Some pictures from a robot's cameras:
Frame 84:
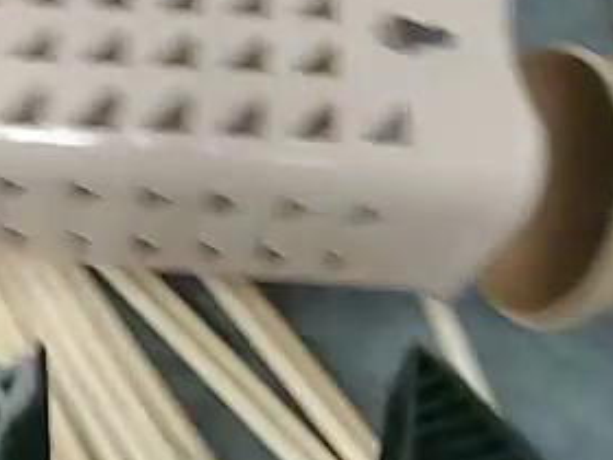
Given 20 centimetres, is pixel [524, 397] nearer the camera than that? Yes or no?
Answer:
no
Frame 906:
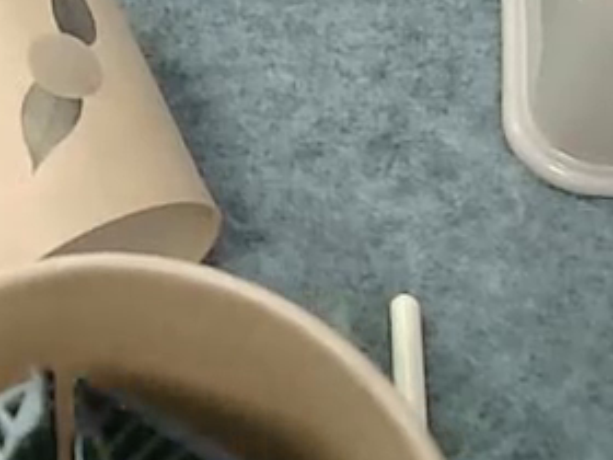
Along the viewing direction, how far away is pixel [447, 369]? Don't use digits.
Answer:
twenty-one centimetres
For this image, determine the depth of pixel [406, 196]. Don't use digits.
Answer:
twenty-two centimetres
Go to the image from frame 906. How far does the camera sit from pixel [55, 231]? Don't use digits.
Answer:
fifteen centimetres
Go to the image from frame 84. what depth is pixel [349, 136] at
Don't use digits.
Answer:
twenty-two centimetres
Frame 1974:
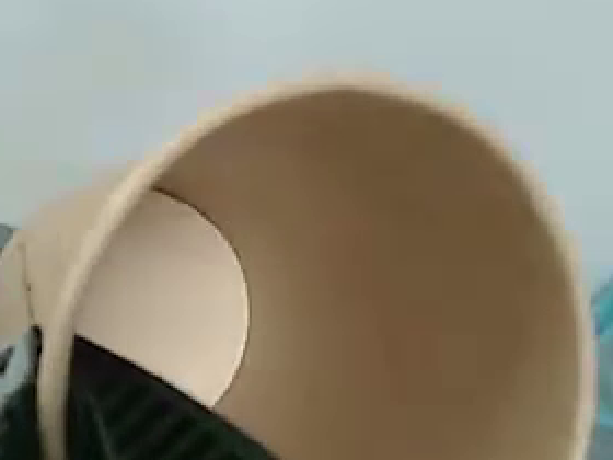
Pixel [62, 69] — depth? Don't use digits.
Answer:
forty-eight centimetres
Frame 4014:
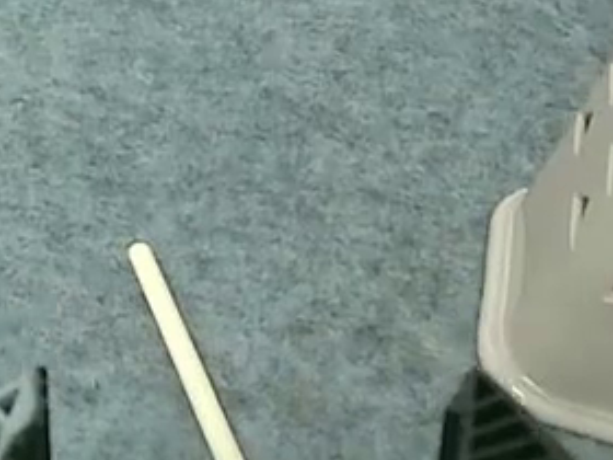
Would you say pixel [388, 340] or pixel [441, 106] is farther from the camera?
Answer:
pixel [441, 106]
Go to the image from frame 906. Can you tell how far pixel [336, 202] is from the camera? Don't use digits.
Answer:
twenty-two centimetres
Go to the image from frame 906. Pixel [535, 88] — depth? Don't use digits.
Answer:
twenty-three centimetres
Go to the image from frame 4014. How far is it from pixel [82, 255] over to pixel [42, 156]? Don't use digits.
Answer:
three centimetres
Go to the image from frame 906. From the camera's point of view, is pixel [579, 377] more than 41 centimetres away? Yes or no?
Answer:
no
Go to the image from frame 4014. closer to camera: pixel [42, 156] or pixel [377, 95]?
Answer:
pixel [42, 156]
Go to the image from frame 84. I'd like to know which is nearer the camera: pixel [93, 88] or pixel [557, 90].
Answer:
pixel [93, 88]
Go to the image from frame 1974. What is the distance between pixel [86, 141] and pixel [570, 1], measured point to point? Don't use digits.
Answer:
twenty-six centimetres
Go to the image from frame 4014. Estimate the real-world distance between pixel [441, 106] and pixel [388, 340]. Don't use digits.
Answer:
nine centimetres
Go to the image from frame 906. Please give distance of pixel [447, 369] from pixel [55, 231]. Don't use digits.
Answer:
nine centimetres
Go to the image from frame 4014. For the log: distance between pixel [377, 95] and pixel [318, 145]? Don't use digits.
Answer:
three centimetres
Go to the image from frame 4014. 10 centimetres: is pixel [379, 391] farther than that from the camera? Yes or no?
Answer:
yes
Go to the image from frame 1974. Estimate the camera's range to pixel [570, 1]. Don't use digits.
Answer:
fifty-three centimetres
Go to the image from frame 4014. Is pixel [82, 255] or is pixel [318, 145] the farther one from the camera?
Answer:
pixel [318, 145]
